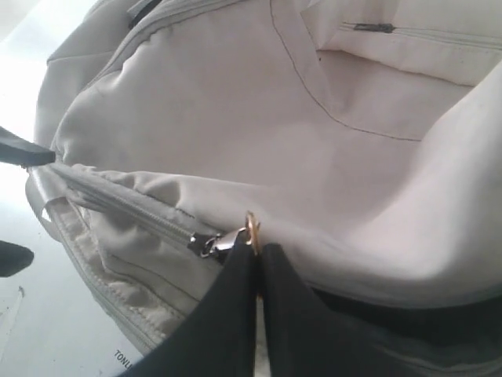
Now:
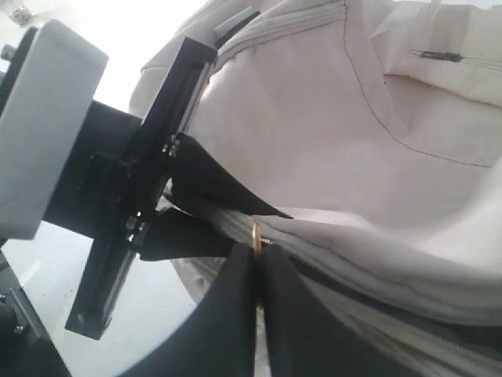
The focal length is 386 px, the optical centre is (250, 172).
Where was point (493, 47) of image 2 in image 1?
[424, 15]
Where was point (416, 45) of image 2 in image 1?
[349, 18]
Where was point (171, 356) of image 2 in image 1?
on the gripper
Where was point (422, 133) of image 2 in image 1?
[358, 109]
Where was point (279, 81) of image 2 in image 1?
[203, 63]
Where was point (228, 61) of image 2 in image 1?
[142, 44]
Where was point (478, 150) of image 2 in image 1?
[413, 123]
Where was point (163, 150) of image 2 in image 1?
moved
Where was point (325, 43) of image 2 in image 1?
[251, 19]
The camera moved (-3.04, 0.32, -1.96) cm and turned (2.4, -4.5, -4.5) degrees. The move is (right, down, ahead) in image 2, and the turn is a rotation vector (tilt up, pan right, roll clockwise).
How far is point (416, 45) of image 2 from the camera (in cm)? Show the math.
Match in image 1: (349, 18)
Lens distortion: small
Corrected for the turn = (349, 18) rotated by (-2.4, 4.5, 4.5) degrees = (392, 42)
Parallax in x = 392 - 416 = -24 px
Pixels from centre = 392 - 250 = 142 px
Depth = (focal length * move right - pixels from centre * move ahead) / parallax = (386 * (-3.04) - 142 * (-1.96)) / (-24) = (-1173.44 - (-278.32)) / (-24) = -895.12 / (-24) = 37.3 cm
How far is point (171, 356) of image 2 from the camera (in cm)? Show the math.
Match in image 1: it moves with the camera, so can't triangulate
Estimated depth ≈ 6.5 cm
